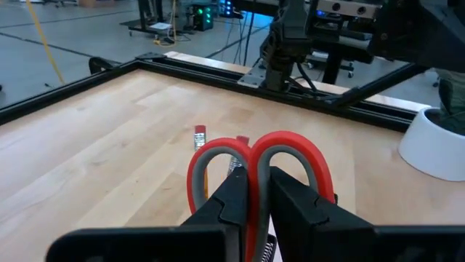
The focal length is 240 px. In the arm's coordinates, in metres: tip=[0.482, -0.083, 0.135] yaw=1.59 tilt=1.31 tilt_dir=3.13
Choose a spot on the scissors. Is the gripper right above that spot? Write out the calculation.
Scissors: pixel (262, 157)
Where the gripper would land: (256, 174)
Error right in the image ≈ 0.000 m
Error up in the image ≈ -0.004 m
Image right, in the arm's axes = (cos(yaw), sin(yaw)) = (cos(1.59), sin(1.59)) = (-0.019, 1.000)
Image up, in the arm's axes = (-sin(yaw), cos(yaw)) = (-1.000, -0.019)
Move = error right × image right + error up × image up = 0.000 × (-0.019, 1.000) + (-0.004) × (-1.000, -0.019) = (0.004, 0.000) m
Target = tip + move = (0.482, -0.083) + (0.004, 0.000) = (0.486, -0.083) m
Distance to move = √(0.004² + 0.000²) = 0.004 m
Lined up (within 0.02 m)? 0.004 < 0.02, so yes
